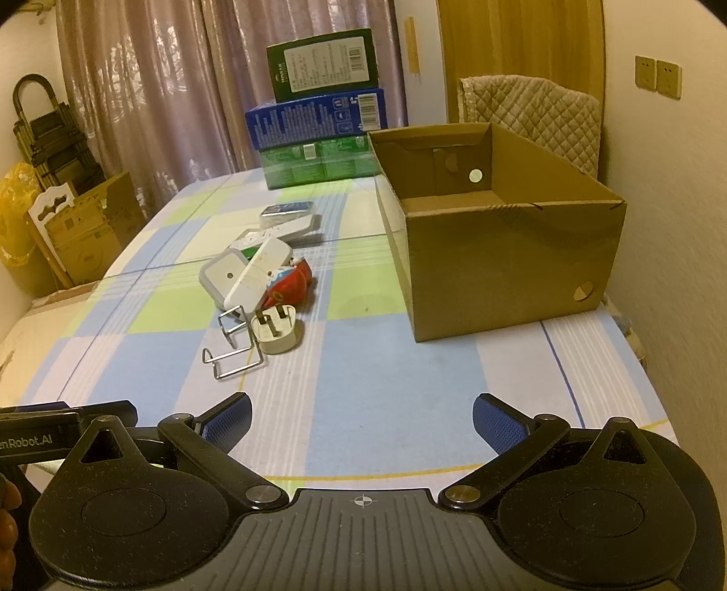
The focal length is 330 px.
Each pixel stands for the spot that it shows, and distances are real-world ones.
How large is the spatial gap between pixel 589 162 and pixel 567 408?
2.718 ft

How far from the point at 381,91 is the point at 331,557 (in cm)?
67.0

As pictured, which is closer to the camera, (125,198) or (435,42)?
(435,42)

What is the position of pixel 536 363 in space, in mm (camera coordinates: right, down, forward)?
(156, 43, 276)

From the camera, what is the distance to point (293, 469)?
237 mm

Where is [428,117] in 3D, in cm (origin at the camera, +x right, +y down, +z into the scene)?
(21.7, -65.3, 97.6)

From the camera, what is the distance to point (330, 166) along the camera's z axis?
647mm

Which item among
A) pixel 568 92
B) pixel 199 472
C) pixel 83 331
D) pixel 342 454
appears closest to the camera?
pixel 199 472

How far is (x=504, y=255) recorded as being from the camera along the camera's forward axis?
25.6 centimetres

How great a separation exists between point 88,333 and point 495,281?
1.845 feet

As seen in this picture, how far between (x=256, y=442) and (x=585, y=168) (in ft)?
3.241

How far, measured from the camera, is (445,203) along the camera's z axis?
0.530 meters

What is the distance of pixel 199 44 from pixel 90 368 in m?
1.618

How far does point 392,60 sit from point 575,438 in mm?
1677

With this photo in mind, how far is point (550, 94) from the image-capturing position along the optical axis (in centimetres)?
63.4

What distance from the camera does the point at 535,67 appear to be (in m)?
0.625

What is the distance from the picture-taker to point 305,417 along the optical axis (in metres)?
0.272

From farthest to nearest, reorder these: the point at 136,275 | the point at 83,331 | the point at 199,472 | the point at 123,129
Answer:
the point at 123,129, the point at 136,275, the point at 83,331, the point at 199,472

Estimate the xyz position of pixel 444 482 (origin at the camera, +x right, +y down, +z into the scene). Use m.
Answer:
(0.057, 0.118, 0.214)

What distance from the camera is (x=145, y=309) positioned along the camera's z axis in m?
0.429

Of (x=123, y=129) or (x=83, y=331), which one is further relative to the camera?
(x=123, y=129)

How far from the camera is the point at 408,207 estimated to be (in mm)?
529

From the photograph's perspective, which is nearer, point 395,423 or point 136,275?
point 395,423
